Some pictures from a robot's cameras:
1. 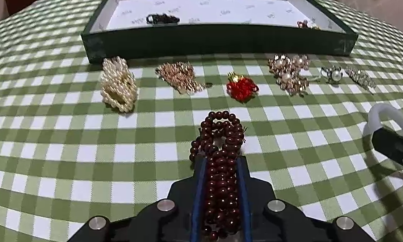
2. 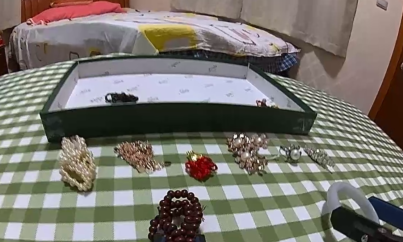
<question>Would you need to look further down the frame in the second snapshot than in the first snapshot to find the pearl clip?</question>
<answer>Yes.</answer>
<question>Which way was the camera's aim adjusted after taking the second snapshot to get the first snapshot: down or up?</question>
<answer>Down.</answer>
